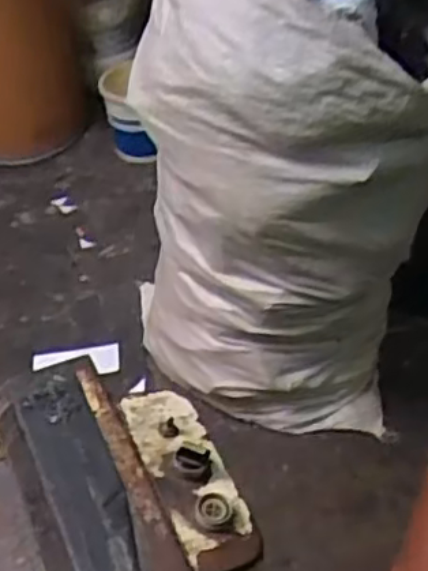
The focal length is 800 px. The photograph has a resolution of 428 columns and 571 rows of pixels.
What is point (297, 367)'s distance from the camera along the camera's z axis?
146.8 cm

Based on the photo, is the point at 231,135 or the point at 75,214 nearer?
the point at 231,135

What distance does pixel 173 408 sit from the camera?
0.68 m

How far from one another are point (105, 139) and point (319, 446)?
3.663 ft

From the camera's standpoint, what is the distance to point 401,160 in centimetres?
109.8

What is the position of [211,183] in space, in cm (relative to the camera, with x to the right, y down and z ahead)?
(-0.3, -14.1, 116.7)

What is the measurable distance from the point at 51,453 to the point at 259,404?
91.2 cm

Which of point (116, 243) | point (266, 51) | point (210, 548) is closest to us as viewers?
point (210, 548)

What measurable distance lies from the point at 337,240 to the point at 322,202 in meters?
0.09

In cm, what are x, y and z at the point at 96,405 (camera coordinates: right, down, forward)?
(-10.0, 10.2, 67.1)

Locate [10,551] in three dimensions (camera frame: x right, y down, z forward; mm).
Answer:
(-158, 205, 597)

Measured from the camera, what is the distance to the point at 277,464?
5.064 ft

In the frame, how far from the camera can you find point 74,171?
2.18m

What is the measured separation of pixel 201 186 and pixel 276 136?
160 mm

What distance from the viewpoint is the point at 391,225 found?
1184 millimetres

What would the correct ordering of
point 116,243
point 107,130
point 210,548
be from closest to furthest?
point 210,548 → point 116,243 → point 107,130

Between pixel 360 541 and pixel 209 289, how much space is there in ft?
1.74

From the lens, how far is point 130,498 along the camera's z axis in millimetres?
606

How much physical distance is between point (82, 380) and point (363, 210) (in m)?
0.58

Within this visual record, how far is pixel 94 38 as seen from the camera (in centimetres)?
247.0

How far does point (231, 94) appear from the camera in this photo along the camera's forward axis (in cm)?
104.2

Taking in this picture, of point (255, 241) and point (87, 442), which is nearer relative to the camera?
point (87, 442)

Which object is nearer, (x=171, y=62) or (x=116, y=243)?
(x=171, y=62)
